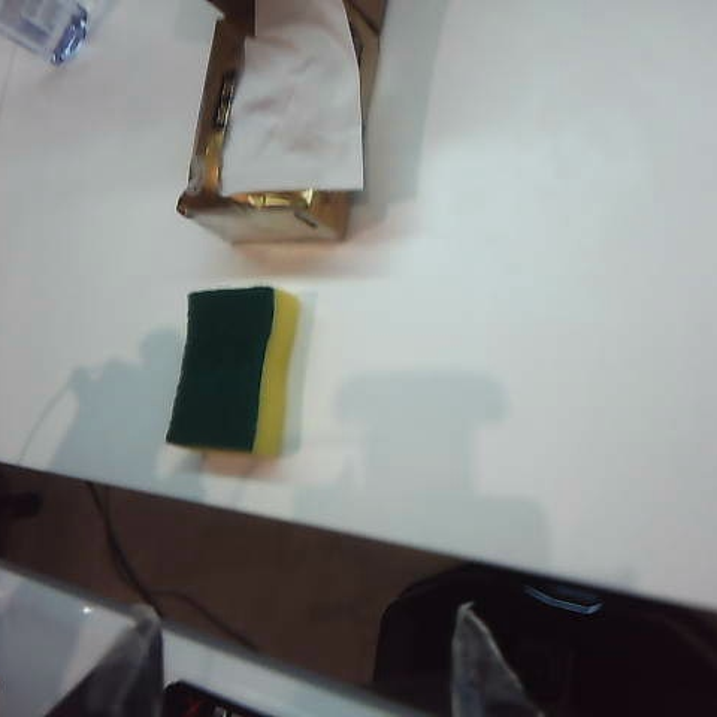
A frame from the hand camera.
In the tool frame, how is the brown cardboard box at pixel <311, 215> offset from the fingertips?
Left 3.4 cm, down 5.4 cm, forward 31.3 cm
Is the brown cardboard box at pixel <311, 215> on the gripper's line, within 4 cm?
No
